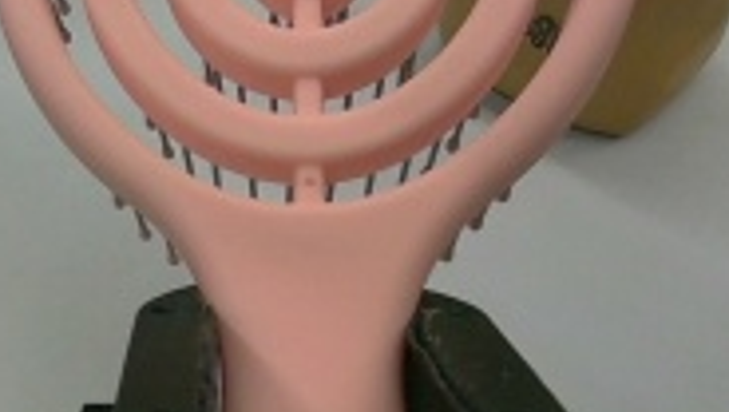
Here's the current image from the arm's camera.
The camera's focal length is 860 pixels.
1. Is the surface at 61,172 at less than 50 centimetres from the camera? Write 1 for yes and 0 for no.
1
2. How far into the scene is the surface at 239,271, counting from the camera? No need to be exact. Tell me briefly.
Around 9 centimetres.
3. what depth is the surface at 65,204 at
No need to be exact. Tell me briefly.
25 centimetres from the camera.
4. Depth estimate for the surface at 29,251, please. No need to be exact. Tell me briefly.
Looks like 24 centimetres.
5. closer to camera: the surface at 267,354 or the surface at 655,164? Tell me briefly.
The surface at 267,354.
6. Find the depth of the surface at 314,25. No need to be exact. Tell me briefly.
I'd say 10 centimetres.
